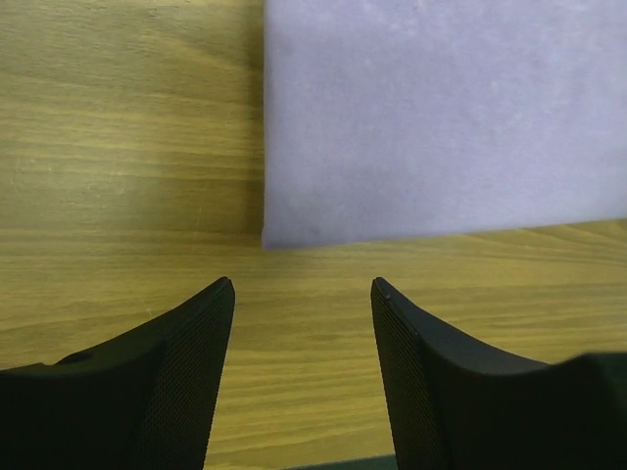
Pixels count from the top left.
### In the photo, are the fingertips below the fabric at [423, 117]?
yes

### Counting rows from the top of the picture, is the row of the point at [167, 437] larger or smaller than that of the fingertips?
larger

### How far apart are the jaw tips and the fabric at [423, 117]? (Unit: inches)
3.4

